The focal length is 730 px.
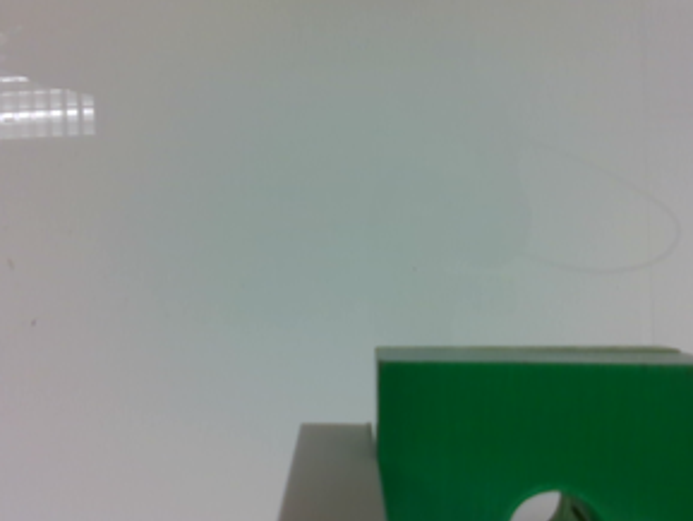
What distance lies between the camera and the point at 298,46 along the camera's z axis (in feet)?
1.18

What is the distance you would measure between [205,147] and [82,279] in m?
0.09

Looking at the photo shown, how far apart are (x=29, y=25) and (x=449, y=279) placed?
239 mm

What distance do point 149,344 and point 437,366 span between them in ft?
0.92

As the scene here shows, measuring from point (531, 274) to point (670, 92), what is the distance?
11.1cm

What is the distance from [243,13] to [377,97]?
0.08m

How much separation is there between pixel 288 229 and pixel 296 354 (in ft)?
0.20

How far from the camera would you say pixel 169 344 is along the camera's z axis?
14.35 inches

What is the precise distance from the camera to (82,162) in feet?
1.20

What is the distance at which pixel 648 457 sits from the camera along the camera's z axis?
0.11 meters

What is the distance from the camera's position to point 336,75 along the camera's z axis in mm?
359

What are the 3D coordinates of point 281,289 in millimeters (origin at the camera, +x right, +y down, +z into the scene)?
(-32, 14, 362)

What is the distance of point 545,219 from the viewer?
0.35 m

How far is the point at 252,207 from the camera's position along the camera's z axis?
36.2 centimetres

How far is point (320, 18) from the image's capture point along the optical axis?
36.0cm

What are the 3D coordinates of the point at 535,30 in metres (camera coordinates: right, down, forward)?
(0.092, -0.112, 0.356)

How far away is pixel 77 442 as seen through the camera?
367mm

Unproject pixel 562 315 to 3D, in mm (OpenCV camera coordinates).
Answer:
(103, 26, 351)
